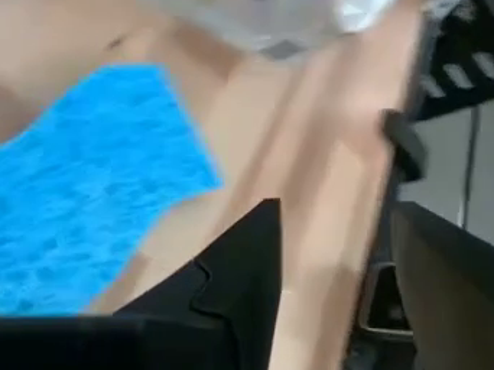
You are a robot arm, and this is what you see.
Which way is the blue sponge from the gripper, left or right? -> left
what's the forward distance to the blue sponge from the fingertips along the gripper's pointing direction
I need it in centimetres. Digits only. -> 4.2
